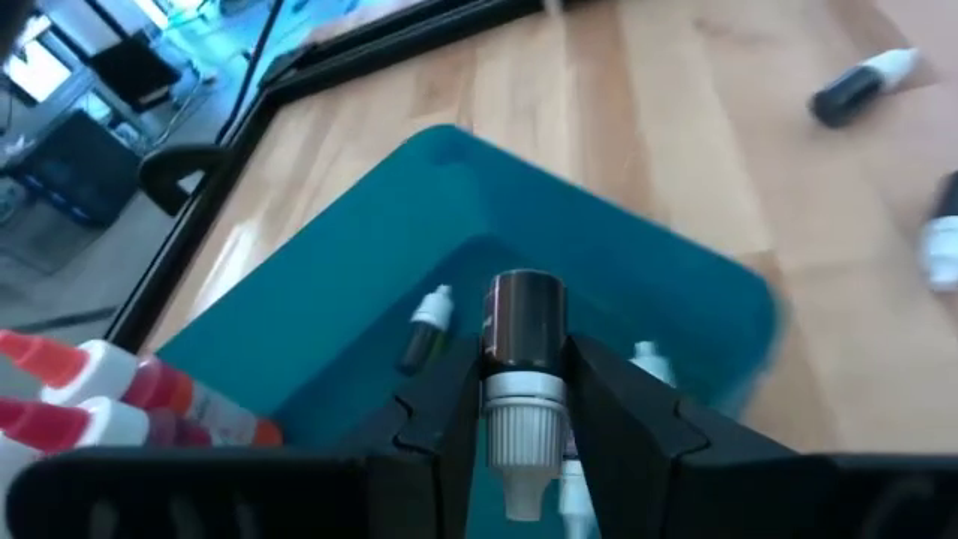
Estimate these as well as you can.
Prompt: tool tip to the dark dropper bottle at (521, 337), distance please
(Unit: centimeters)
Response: ~1.4 centimeters

